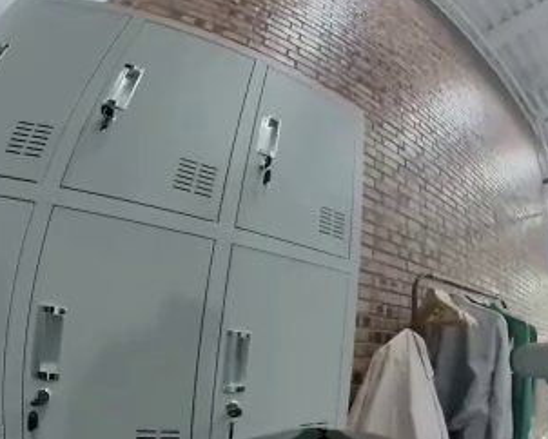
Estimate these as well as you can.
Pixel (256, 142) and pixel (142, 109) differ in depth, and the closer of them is pixel (142, 109).
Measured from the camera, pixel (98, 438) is 25.5 cm away.
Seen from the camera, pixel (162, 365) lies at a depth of 32.9 cm.
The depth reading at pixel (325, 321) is 45.8 cm.
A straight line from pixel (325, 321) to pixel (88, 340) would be 37.8 cm long.
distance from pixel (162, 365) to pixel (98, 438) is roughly 13.6 cm
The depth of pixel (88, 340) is 30.1 cm.
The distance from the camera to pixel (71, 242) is 33.5 cm.
